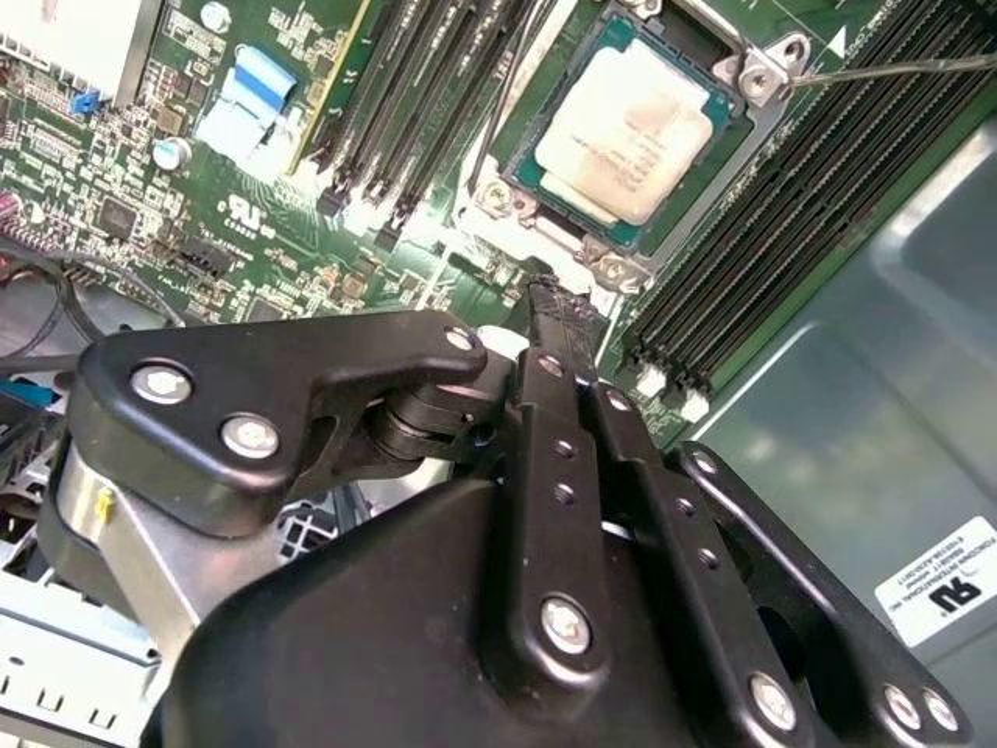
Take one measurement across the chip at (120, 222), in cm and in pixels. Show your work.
True span ≈ 1.3 cm
Edges: (100, 211), (133, 230)
Span in pixels = sqrt((133 - 100)^2 + (230 - 211)^2) = 38 px
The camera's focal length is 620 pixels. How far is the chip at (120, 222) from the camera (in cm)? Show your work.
Distance from the camera = focal length * true span / span in pixels = 620 * 1.3 / 38 = 21.2 cm
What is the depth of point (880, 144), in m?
0.190
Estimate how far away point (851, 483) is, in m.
0.170
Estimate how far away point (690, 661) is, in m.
0.070
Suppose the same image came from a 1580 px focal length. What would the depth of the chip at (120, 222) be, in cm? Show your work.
Distance from the camera = focal length * true span / span in pixels = 1580 * 1.3 / 38 = 54.1 cm
